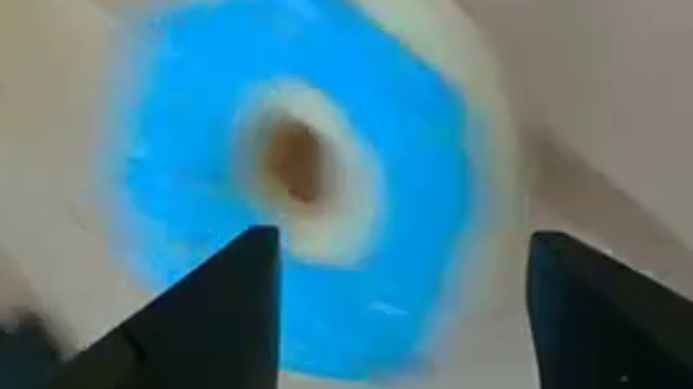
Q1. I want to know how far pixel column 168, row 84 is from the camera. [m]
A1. approximately 0.148 meters

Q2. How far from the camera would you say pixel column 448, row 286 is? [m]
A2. approximately 0.138 meters

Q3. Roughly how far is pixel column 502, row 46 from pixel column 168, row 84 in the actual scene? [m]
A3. approximately 0.061 meters

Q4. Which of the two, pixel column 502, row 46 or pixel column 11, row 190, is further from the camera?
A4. pixel column 11, row 190

